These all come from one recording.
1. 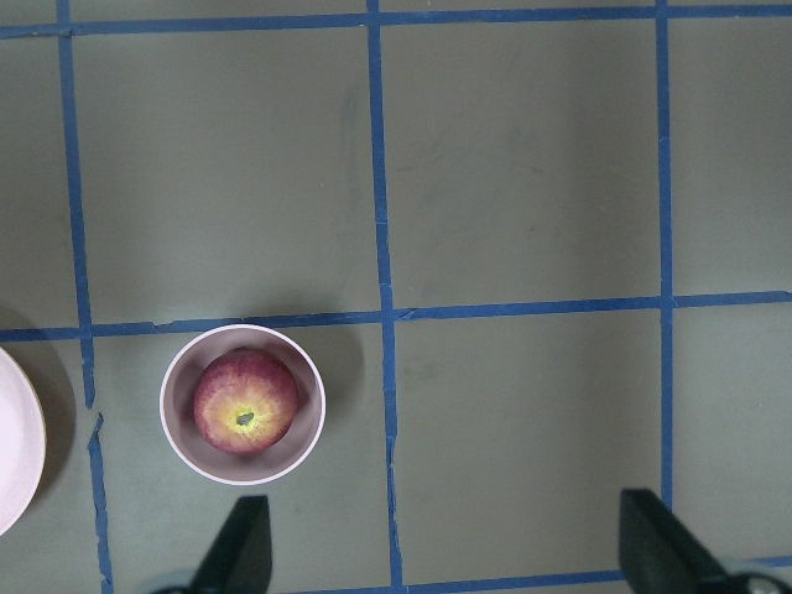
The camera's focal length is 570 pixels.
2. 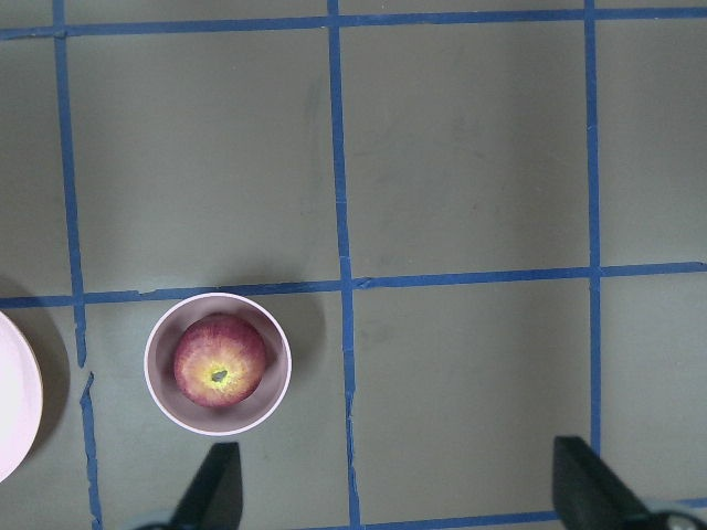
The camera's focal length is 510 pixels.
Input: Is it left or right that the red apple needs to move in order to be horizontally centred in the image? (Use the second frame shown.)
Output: right
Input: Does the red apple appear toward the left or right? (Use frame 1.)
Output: left
